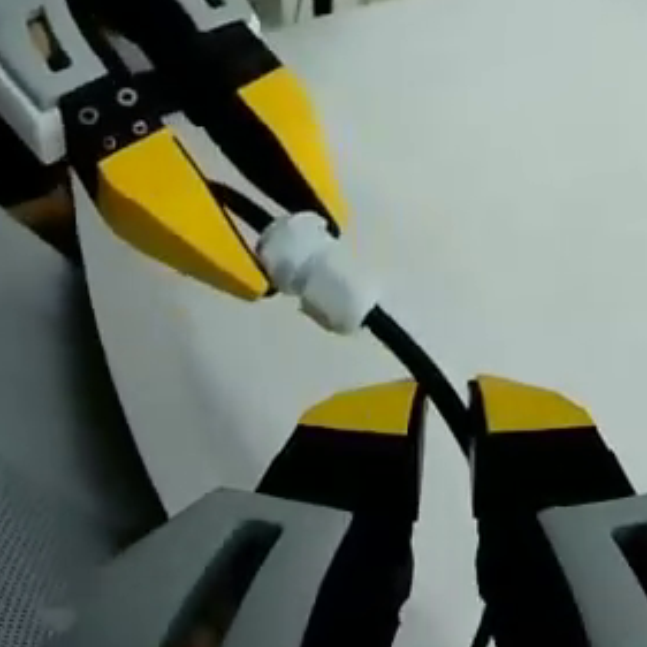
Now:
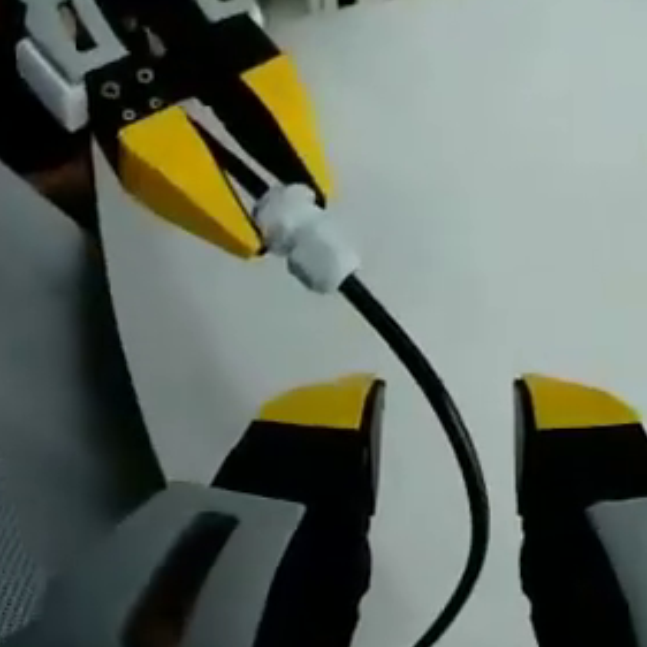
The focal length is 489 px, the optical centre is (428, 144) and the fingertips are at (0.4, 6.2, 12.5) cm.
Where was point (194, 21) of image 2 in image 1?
[183, 32]
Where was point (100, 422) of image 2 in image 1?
[93, 456]
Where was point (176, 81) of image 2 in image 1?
[163, 102]
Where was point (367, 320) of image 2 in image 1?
[387, 346]
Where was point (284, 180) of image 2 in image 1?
[290, 209]
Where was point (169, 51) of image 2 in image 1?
[155, 68]
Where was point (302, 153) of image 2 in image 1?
[309, 176]
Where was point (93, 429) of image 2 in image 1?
[86, 463]
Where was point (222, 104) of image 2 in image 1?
[216, 125]
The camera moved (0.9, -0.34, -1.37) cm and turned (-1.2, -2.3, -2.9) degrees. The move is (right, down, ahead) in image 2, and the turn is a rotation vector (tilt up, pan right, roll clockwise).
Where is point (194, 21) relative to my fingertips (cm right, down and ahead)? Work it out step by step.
In image 1: (183, 32)
Lens distortion: too large to triangulate
Depth by eye ≈ 14.4 cm
Right of the camera ≈ -7.7 cm
Down from the camera ≈ -4.0 cm
From the fingertips = (right, down, depth) - fingertips = (-7.7, -4.0, 14.4) - (0.4, 6.2, 12.5) = (-8.1, -10.2, 1.9) cm
Would the fingertips close on that exact spot? no
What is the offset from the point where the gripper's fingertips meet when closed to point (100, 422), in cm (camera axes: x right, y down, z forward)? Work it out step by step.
In image 1: (93, 456)
Lens distortion: too large to triangulate
Depth by eye ≈ 21.4 cm
Right of the camera ≈ -20.3 cm
Down from the camera ≈ 17.2 cm
From the fingertips = (right, down, depth) - fingertips = (-20.3, 17.2, 21.4) - (0.4, 6.2, 12.5) = (-20.7, 11.0, 8.9) cm
Would the fingertips close on that exact spot? no
